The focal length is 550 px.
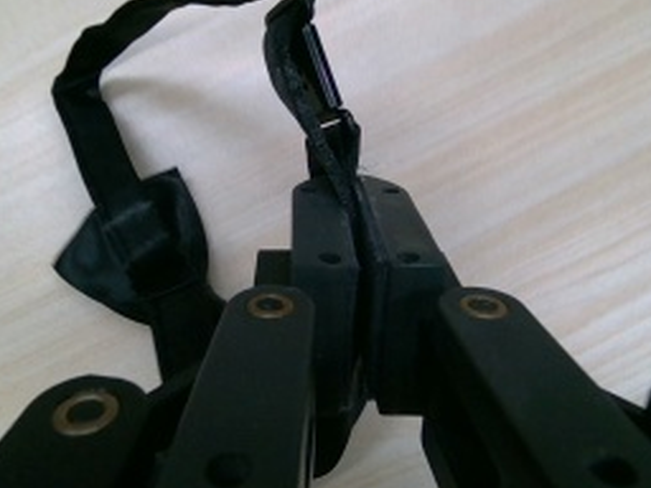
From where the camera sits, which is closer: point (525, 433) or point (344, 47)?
point (525, 433)

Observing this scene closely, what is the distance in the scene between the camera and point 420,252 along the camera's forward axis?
0.090m

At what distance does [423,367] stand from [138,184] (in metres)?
0.095

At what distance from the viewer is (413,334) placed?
3.44 inches

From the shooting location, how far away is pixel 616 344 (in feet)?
0.568

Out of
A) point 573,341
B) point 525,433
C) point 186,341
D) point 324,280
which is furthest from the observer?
point 573,341

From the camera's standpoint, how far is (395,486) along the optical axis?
0.166 m

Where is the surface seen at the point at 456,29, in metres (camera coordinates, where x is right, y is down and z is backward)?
(0.044, -0.073, -0.186)

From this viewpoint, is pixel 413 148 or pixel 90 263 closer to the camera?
pixel 90 263

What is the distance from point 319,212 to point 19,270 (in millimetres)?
117

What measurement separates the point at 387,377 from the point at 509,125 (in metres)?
0.122

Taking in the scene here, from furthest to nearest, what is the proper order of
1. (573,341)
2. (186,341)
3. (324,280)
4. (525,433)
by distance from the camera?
1. (573,341)
2. (186,341)
3. (324,280)
4. (525,433)

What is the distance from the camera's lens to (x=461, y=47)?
0.606 ft

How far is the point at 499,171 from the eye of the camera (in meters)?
0.179

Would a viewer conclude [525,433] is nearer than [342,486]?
Yes

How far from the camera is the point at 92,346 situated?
6.66 inches

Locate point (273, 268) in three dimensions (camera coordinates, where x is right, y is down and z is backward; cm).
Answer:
(-0.9, 0.4, -9.9)

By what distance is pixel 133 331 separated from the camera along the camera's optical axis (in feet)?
0.558

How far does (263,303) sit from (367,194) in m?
0.045

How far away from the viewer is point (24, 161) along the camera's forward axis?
0.176m

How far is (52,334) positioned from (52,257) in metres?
0.024

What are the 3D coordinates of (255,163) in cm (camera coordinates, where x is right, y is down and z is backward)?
(-2.3, -2.6, -17.8)

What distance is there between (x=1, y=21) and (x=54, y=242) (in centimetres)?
8.1
